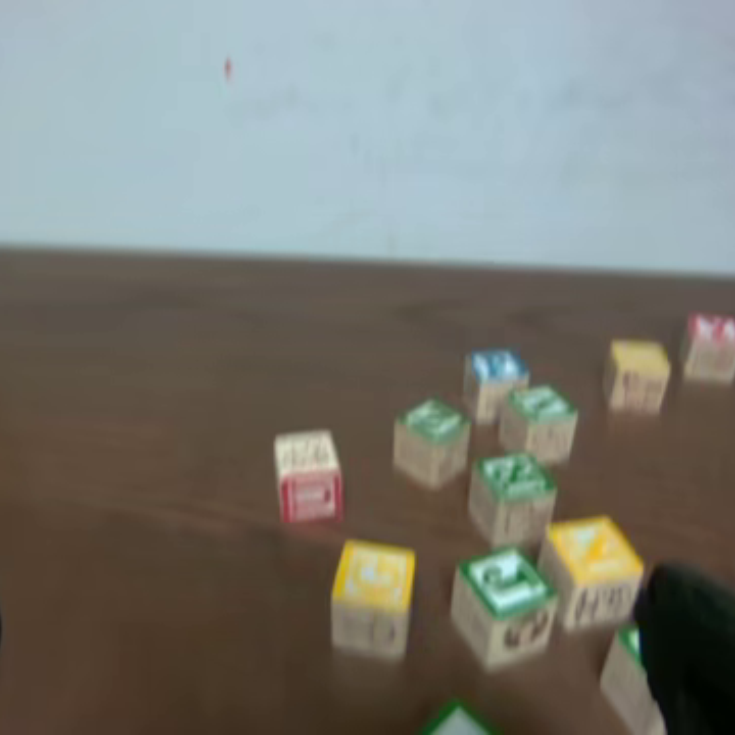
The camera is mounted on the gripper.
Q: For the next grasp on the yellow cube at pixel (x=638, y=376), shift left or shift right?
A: right
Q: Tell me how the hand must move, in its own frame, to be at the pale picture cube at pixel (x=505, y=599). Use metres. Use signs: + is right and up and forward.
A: (0.074, -0.119, 0.118)
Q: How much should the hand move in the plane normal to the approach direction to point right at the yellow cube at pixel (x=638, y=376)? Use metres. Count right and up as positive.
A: (0.192, -0.104)
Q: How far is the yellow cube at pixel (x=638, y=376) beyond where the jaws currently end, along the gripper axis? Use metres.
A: 0.279
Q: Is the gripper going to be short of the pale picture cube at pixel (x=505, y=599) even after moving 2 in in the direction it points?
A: yes
